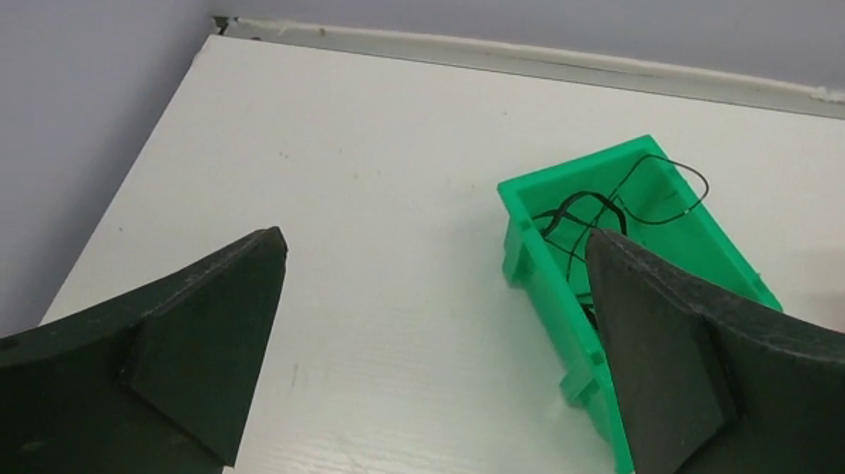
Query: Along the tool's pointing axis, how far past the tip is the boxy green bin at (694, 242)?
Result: 11.1 cm
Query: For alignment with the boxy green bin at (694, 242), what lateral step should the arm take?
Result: 16.0 cm right
